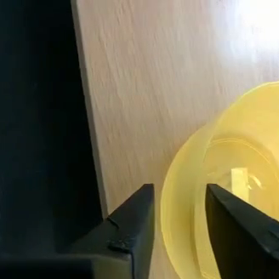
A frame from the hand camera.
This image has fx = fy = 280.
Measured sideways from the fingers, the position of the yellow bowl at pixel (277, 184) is 6.2 centimeters right.
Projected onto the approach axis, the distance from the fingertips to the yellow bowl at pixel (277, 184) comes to 5.9 centimeters.
